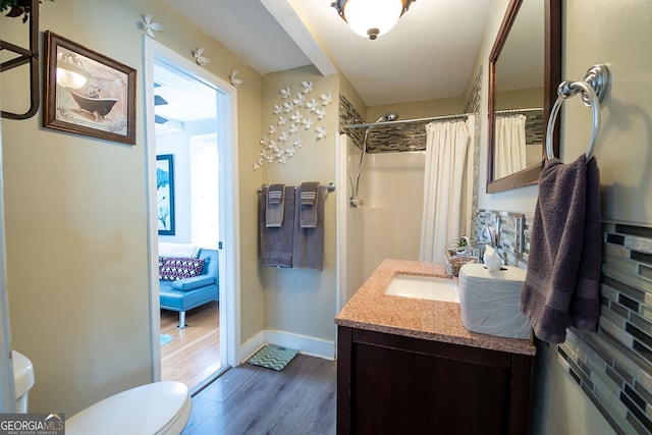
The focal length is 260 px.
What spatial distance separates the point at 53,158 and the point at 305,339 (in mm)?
2076

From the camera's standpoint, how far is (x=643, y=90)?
16.8 inches

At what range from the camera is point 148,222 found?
146 centimetres

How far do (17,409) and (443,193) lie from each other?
2.59 meters

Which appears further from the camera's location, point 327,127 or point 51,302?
point 327,127

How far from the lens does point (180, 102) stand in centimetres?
303

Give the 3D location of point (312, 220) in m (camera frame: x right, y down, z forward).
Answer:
(-0.11, 0.03, 2.18)

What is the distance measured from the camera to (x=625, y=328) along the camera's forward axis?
1.49ft

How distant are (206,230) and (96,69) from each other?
2814mm

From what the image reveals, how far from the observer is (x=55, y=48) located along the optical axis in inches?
42.8

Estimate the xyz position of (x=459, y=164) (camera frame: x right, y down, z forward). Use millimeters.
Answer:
(1101, -436, 2170)

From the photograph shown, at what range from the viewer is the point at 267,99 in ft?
7.83

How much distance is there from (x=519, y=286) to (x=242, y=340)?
6.93 ft

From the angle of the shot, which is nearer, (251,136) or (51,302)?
(51,302)

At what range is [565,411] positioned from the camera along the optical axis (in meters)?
0.66

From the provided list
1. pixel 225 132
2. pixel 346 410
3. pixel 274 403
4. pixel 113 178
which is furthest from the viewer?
pixel 225 132

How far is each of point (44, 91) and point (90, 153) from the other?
0.88ft

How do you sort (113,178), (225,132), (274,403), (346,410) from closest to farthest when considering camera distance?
(346,410), (113,178), (274,403), (225,132)

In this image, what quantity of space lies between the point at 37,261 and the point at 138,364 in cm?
74

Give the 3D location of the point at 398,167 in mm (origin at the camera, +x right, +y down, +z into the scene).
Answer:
(832, -570, 3016)

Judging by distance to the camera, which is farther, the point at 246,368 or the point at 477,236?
the point at 246,368

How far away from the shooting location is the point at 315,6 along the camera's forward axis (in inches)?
60.2

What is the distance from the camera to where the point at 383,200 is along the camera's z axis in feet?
10.1
